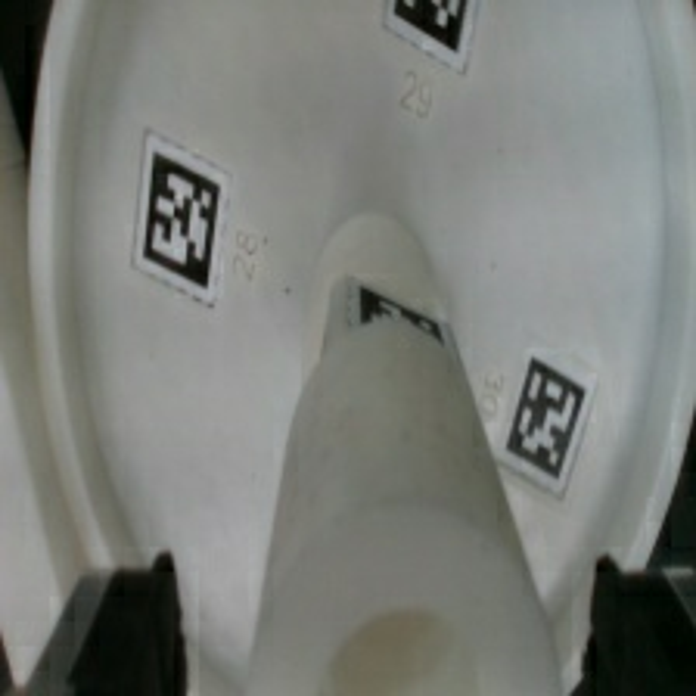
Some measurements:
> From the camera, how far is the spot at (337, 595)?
6.4 centimetres
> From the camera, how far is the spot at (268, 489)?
17.2 centimetres
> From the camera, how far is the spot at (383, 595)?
6.4 centimetres
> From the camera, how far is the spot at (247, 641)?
18.2 centimetres
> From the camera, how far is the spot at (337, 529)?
6.2 centimetres
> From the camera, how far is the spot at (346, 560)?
6.3 centimetres
